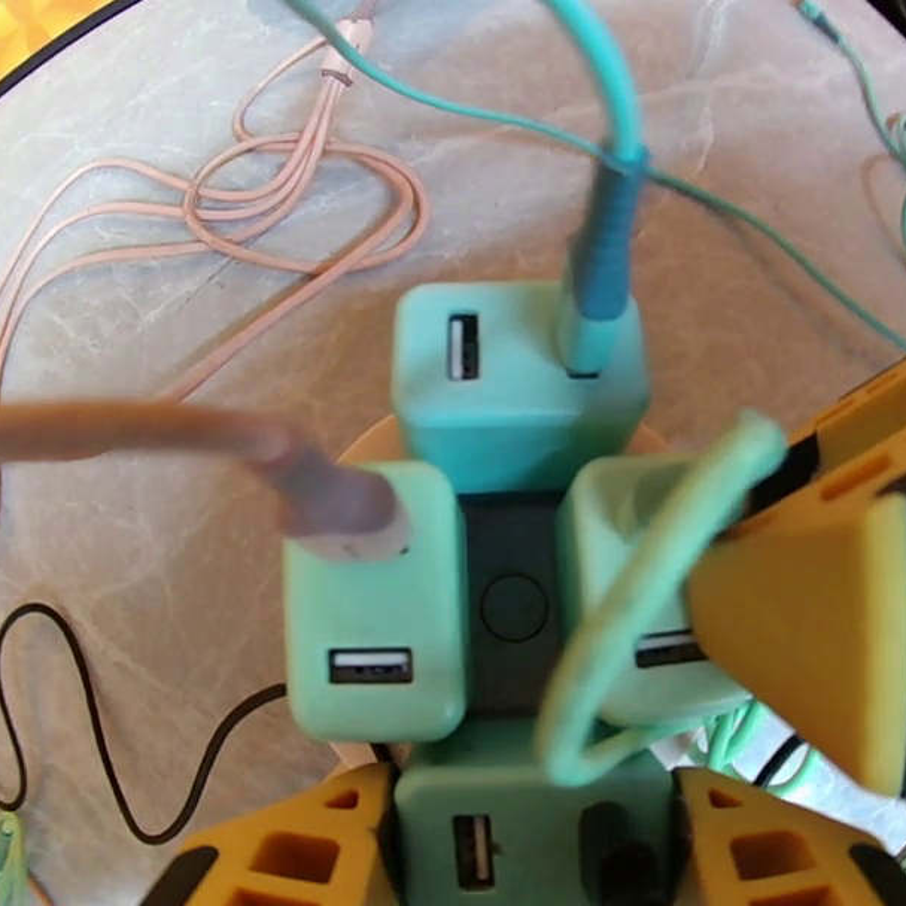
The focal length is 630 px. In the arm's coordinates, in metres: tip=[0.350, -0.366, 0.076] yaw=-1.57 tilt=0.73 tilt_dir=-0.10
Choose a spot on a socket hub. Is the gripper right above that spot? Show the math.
Socket hub: at (516, 610)
Where the gripper would land: (539, 785)
Offset right in the image ≈ -0.003 m
Offset up in the image ≈ 0.029 m
Image right, in the arm's axes = (cos(yaw), sin(yaw)) = (cos(-1.57), sin(-1.57)) = (0.001, -1.000)
Image up, in the arm's axes = (-sin(yaw), cos(yaw)) = (1.000, 0.001)
Move = offset right · image right + offset up · image up = -0.003 · (0.001, -1.000) + 0.029 · (1.000, 0.001) = (0.029, 0.003) m
New position = tip + move = (0.350, -0.366) + (0.029, 0.003) = (0.379, -0.363) m
Distance to move = √(0.029² + 0.003²) = 0.029 m
Lined up (within 0.02 m)? 0.029 ≥ 0.02, so no
